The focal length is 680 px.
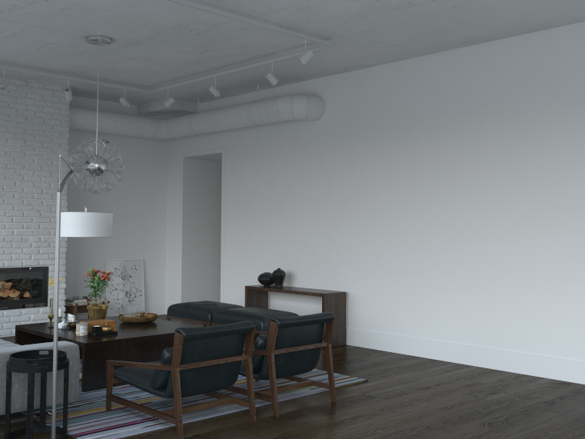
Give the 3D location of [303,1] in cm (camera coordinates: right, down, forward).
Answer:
(9, -180, 557)

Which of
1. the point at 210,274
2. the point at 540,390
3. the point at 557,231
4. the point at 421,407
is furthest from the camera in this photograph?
the point at 210,274

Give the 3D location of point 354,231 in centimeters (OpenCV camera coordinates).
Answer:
(72, 13, 801)

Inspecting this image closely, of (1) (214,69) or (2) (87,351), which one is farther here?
(1) (214,69)

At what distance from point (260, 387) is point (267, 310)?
1.59 meters

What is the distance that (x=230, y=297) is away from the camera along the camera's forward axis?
31.4 ft

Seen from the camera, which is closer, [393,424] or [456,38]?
[393,424]

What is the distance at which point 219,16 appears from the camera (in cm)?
597

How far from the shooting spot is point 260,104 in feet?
28.1

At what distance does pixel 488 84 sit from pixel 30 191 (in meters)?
5.61

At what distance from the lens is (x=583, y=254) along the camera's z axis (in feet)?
20.3

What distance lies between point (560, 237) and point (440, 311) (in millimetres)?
1484

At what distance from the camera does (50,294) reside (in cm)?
869

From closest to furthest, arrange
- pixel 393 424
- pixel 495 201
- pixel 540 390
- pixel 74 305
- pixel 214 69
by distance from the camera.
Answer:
pixel 393 424, pixel 540 390, pixel 495 201, pixel 214 69, pixel 74 305

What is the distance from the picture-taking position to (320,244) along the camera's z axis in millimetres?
8394

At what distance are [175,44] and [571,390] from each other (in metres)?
4.89

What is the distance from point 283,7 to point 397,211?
2.81 meters

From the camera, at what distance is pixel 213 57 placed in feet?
24.3

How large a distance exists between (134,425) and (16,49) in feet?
14.5

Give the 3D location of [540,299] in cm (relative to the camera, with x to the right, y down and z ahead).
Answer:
(229, 74, 645)

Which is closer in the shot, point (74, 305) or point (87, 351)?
point (87, 351)

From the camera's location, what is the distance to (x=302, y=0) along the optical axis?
5558 mm

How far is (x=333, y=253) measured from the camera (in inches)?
324
